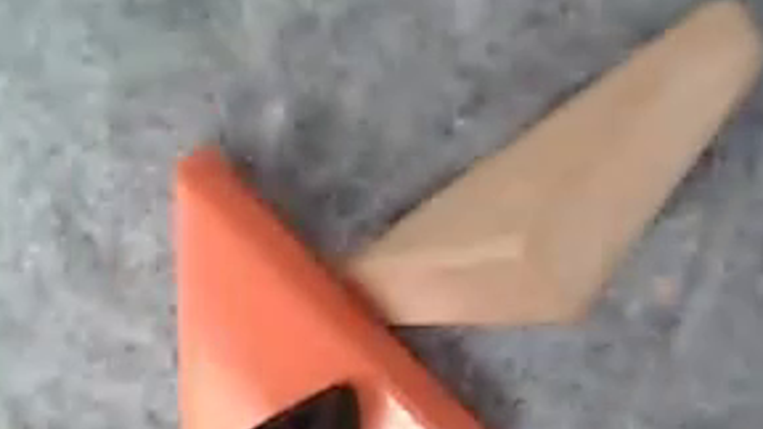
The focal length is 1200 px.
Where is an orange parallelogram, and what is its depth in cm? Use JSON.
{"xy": [276, 332], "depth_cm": 11.6}
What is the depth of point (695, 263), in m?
0.12
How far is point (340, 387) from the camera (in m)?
0.12
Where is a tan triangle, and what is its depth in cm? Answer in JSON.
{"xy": [517, 242], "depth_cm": 10.0}
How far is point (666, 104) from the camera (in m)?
0.10
